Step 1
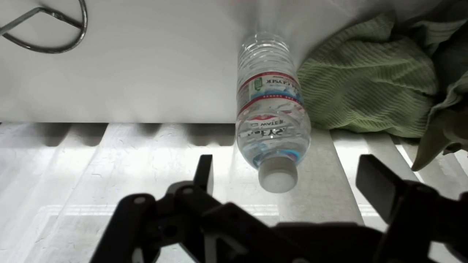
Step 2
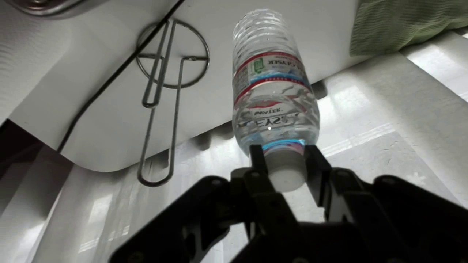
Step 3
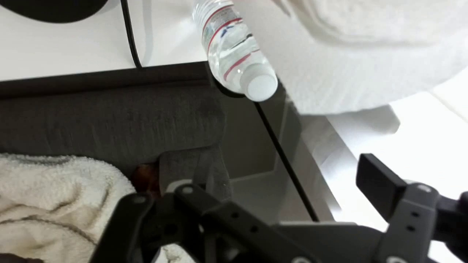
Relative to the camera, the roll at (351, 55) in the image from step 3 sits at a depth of ninety-nine millimetres.
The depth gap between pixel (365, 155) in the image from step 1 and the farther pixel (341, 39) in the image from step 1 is one hundred fifty-six millimetres.
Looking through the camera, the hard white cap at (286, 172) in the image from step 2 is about one hundred fifty-seven millimetres away.
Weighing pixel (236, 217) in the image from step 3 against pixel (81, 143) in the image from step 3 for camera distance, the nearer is pixel (236, 217) in the image from step 3.
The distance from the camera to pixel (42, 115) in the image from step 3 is seven hundred sixty-nine millimetres.
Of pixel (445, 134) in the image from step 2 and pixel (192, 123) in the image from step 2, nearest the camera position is pixel (445, 134) in the image from step 2.
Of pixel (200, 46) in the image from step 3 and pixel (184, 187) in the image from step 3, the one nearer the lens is pixel (184, 187) in the image from step 3.
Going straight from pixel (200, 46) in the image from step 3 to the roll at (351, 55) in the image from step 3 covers three hundred five millimetres.
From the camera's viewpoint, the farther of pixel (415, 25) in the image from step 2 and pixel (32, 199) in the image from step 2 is pixel (32, 199) in the image from step 2.
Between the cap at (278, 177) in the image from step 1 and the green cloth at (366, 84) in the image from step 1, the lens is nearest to the cap.
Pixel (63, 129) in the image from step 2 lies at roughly five hundred fifty-seven millimetres from the camera.
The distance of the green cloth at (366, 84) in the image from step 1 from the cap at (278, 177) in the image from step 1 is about two hundred sixteen millimetres.
